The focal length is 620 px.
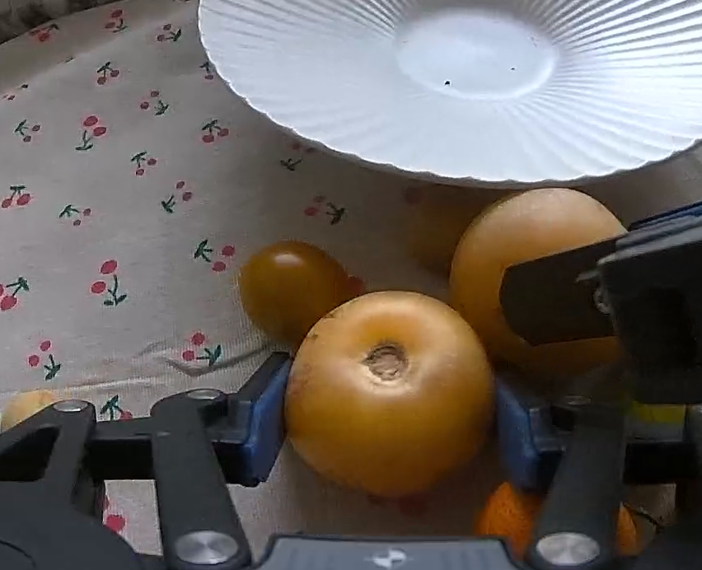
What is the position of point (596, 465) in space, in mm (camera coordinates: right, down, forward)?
(34, 26, 80)

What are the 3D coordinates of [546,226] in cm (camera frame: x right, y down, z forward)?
(4.6, -1.3, 13.9)

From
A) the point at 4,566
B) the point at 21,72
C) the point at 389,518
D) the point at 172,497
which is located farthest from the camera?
the point at 21,72

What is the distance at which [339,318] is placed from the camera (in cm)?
13.7

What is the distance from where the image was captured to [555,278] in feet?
0.38

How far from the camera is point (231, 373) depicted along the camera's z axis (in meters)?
0.17

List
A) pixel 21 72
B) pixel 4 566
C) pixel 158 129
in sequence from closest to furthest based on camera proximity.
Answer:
pixel 4 566 < pixel 158 129 < pixel 21 72

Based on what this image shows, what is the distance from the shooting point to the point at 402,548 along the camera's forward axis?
0.209 ft

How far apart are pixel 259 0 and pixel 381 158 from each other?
107 mm

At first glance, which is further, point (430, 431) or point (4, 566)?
point (430, 431)

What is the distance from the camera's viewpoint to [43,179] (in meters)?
0.22

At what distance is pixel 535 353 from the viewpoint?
142 mm

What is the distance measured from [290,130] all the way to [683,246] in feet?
0.41

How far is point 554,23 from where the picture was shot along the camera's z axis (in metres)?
0.24

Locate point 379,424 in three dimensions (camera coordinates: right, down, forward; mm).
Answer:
(5, 28, 121)

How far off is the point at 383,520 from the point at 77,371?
0.331 ft

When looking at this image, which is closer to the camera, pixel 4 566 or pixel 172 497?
pixel 4 566

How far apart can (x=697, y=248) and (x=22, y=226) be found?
0.726 feet

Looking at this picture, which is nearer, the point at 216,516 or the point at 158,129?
the point at 216,516

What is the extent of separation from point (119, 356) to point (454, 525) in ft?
0.35

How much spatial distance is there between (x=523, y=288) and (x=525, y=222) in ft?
0.07

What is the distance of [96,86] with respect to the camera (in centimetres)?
24.2

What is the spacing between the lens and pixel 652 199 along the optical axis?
0.640ft
